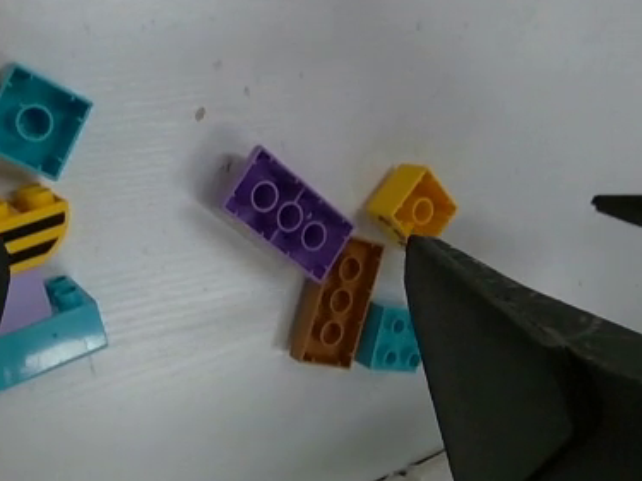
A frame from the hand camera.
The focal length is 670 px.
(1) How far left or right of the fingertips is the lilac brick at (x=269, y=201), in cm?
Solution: 2.4 to the right
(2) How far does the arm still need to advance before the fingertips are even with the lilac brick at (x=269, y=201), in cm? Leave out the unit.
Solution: 8.9
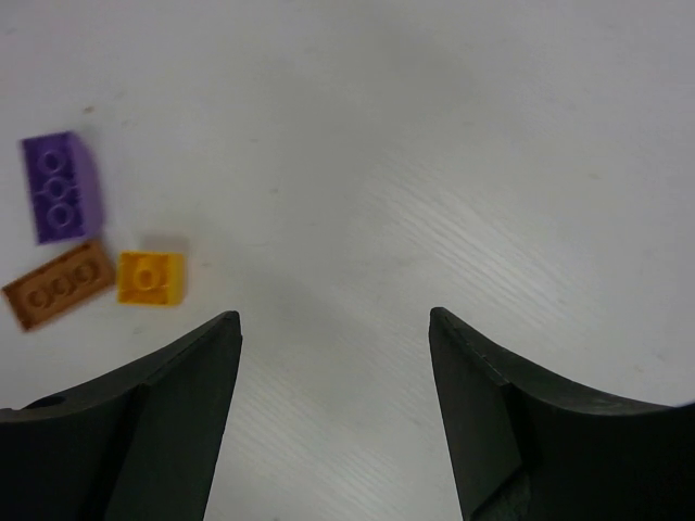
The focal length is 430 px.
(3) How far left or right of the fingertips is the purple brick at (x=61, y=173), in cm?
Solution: 16.5 to the left
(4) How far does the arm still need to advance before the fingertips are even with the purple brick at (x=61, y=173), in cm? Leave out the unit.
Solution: 12.2
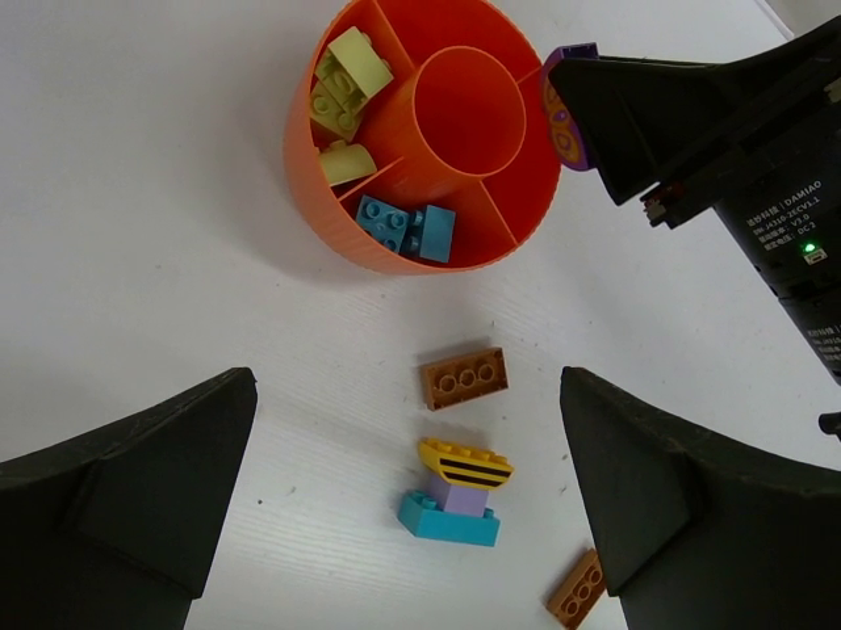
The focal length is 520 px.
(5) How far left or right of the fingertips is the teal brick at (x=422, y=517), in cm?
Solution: 0.5 to the right
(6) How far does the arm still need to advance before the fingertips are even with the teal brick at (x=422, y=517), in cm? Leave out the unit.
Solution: 3.0
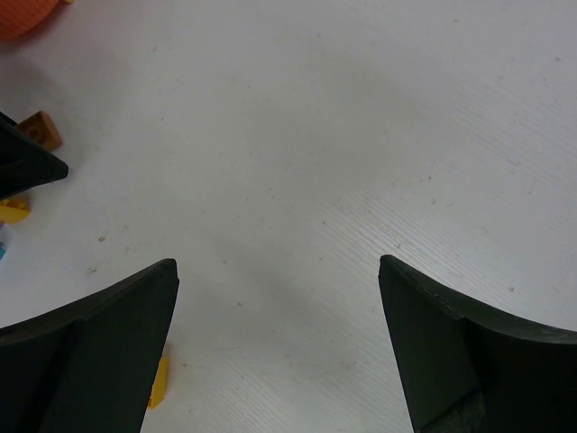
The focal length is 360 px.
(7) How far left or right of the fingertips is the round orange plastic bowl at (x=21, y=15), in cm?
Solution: 22.1 to the left
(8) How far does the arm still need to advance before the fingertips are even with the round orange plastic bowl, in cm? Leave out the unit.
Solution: 24.3
